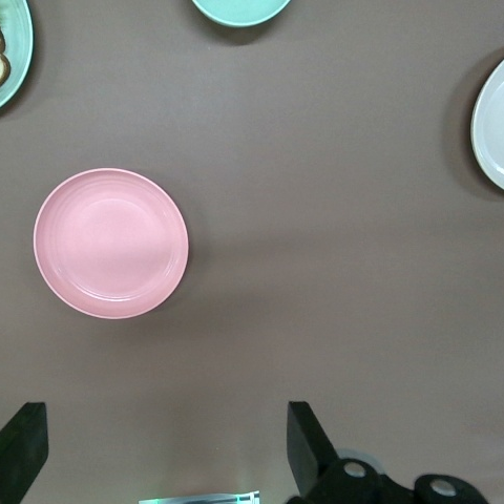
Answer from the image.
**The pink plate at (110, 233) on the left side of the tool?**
Yes.

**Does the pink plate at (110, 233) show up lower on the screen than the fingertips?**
No.

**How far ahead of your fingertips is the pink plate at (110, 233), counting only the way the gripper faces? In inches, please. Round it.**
15in from the fingertips.

